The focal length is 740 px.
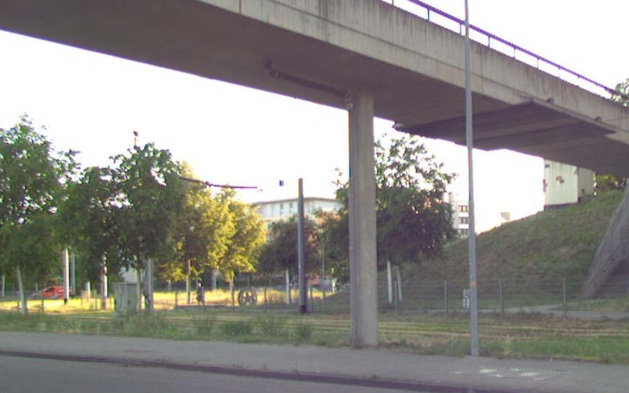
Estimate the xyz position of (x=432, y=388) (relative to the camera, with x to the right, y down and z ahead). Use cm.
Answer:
(176, 274, 1065)

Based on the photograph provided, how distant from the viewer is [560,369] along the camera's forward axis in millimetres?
11755

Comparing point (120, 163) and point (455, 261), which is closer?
point (120, 163)

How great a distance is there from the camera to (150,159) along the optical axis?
944 inches

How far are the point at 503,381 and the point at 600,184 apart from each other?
48217mm

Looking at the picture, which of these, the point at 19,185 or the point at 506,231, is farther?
the point at 506,231

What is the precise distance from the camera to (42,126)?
100ft

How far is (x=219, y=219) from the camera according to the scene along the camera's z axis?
54.8 meters

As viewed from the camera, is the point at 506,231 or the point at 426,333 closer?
the point at 426,333

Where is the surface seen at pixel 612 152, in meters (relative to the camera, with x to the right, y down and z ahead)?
(10.89, -1.56, 26.49)

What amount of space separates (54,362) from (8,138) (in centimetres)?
1458

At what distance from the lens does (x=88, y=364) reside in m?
15.9

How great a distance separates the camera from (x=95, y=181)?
2352 centimetres

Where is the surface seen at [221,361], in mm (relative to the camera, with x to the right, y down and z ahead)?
(-1852, 3213, 14878)

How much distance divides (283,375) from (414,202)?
20890 millimetres

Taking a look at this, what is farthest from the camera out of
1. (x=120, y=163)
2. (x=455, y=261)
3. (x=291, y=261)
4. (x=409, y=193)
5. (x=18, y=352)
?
(x=455, y=261)

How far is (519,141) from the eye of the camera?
24.1m

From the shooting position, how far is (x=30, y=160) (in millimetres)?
28633

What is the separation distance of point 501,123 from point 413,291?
23.0 meters

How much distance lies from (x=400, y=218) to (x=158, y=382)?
2175cm

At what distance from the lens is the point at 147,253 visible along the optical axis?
25.7 meters

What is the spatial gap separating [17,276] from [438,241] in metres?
17.4

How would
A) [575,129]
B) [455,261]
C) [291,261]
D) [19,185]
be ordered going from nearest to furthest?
1. [575,129]
2. [19,185]
3. [291,261]
4. [455,261]
